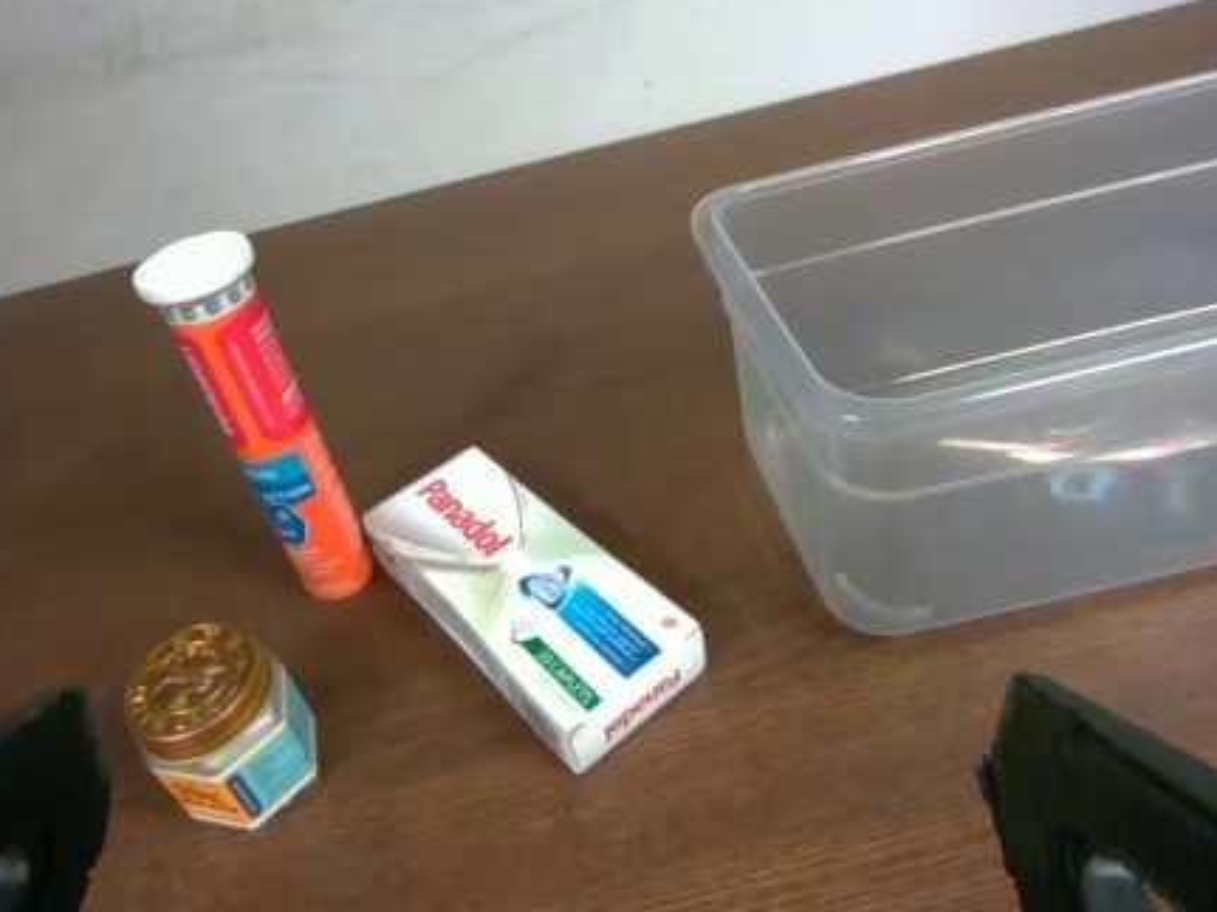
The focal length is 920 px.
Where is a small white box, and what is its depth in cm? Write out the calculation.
Pixel: (583, 642)
Endpoints: (468, 653), (590, 540)
Size in the image = sqrt((590 - 468)^2 + (653 - 540)^2) = 166 px
Physical size ≈ 5.2 cm
Distance = focal length * physical size / size in the image = 920 * 5.2 / 166 = 28.8 cm
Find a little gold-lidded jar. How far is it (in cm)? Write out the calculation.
Pixel: (218, 712)
Endpoints: (156, 647), (289, 801)
Size in the image = sqrt((289 - 156)^2 + (801 - 647)^2) = 203 px
Physical size ≈ 5.8 cm
Distance = focal length * physical size / size in the image = 920 * 5.8 / 203 = 26.3 cm
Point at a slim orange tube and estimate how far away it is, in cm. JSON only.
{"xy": [193, 278], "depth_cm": 25.6}
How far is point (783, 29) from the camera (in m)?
0.60
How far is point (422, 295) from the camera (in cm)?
49.5
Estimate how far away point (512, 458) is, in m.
0.38
